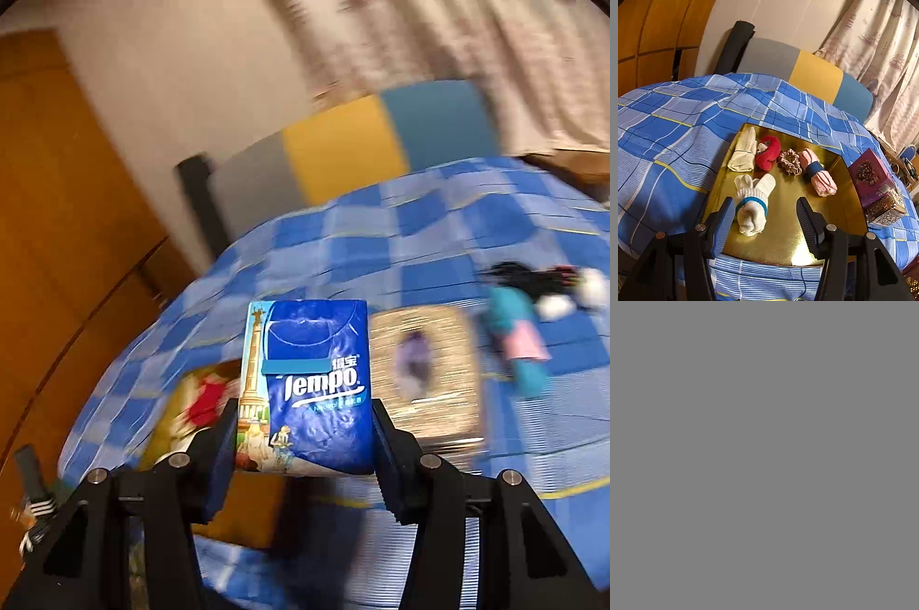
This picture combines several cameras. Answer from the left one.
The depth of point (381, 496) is 24.3 cm.
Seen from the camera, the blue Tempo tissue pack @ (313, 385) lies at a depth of 10.4 cm.
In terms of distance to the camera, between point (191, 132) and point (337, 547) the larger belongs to point (191, 132).
